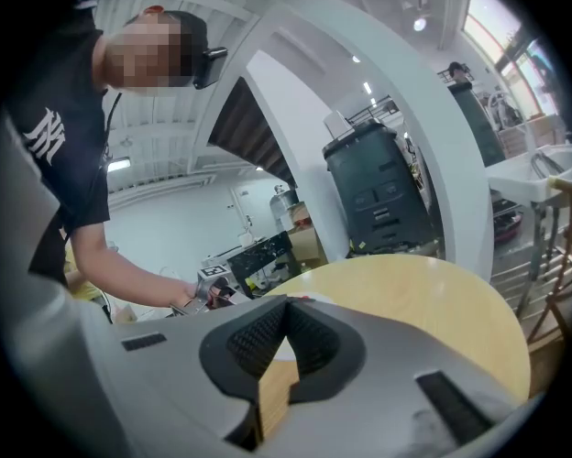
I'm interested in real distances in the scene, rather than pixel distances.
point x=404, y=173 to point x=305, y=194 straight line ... 62.9 cm
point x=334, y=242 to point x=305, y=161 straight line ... 63.8 cm
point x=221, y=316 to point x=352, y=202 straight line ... 94.9 cm
